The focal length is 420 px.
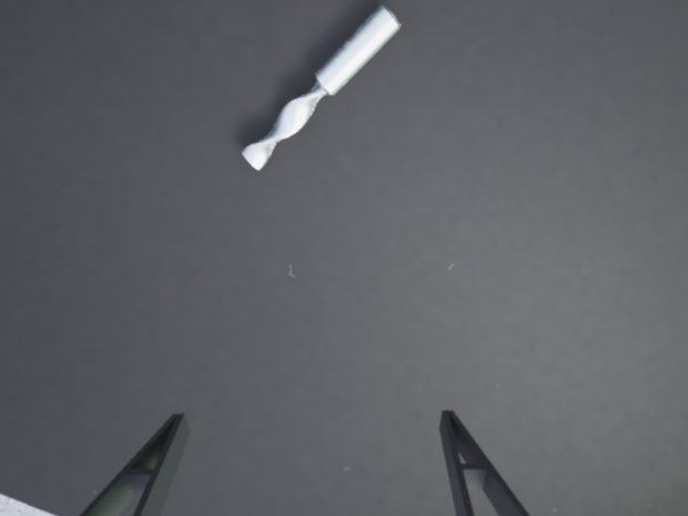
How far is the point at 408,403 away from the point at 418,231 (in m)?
0.13

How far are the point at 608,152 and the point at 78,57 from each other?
22.2 cm

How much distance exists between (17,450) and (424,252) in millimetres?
312

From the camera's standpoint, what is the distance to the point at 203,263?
0.21 meters

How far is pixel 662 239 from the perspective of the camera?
8.04 inches

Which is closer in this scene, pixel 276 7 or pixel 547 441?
pixel 276 7

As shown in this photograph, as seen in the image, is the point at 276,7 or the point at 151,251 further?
the point at 151,251

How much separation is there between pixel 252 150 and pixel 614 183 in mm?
165

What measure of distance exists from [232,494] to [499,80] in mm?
340

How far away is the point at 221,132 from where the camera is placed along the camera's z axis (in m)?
0.18

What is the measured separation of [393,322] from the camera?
0.769ft

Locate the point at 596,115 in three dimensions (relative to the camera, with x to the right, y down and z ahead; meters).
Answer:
(0.108, -0.061, 0.172)

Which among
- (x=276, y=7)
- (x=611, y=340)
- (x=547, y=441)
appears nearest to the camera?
(x=276, y=7)

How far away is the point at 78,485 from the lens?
322 millimetres

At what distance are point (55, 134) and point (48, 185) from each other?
26 mm

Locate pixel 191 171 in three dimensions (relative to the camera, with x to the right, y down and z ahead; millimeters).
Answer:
(-67, -38, 188)

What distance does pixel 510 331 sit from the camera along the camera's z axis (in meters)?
0.24

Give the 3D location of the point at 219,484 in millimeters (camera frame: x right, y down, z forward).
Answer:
(-95, 173, 322)

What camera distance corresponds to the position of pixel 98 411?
0.905 feet

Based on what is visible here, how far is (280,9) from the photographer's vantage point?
0.506 feet

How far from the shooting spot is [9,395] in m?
0.27

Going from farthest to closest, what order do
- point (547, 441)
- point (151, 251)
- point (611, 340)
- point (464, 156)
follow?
point (547, 441) > point (611, 340) > point (151, 251) > point (464, 156)

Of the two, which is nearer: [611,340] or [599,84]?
[599,84]
